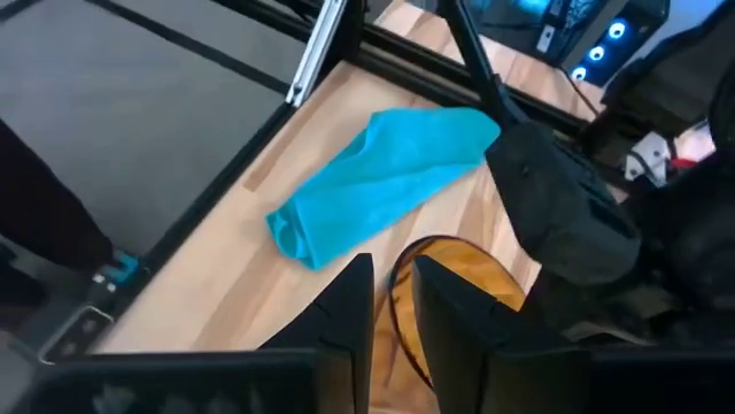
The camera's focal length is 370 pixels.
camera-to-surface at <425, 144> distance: 439 mm.
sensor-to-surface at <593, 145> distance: 458 mm.
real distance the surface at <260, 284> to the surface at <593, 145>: 423 mm.
